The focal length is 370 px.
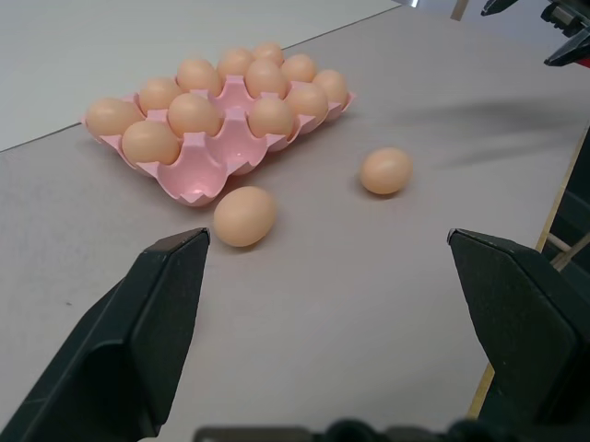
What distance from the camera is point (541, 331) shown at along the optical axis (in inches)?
2.57

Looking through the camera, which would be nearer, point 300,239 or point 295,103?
point 300,239

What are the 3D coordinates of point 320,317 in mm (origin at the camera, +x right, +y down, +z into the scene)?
(16, 58, 224)

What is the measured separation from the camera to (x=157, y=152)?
10.29 inches

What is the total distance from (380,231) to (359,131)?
139 millimetres

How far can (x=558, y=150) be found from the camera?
39.1cm

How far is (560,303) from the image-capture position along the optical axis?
0.209 feet

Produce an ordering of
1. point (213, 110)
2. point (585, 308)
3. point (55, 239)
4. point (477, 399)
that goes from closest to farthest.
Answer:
point (585, 308)
point (477, 399)
point (55, 239)
point (213, 110)

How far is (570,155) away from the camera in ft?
1.271

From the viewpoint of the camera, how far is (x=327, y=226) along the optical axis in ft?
0.905

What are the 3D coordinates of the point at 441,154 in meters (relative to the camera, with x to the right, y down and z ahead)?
(0.146, -0.069, 0.358)

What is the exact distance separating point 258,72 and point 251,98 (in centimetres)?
2.6

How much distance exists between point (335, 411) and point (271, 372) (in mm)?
39

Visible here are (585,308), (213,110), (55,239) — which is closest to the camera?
(585,308)

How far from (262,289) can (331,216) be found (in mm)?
86

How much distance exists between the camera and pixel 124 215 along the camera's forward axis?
25.8cm

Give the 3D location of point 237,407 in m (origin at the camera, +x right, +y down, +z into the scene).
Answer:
(-0.030, 0.094, 0.183)

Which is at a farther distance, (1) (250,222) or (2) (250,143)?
(2) (250,143)

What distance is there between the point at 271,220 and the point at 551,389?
0.198 metres

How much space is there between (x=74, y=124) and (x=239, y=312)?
24.5 centimetres

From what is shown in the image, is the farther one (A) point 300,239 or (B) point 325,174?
(B) point 325,174

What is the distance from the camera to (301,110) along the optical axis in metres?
0.321

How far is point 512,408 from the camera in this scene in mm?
73
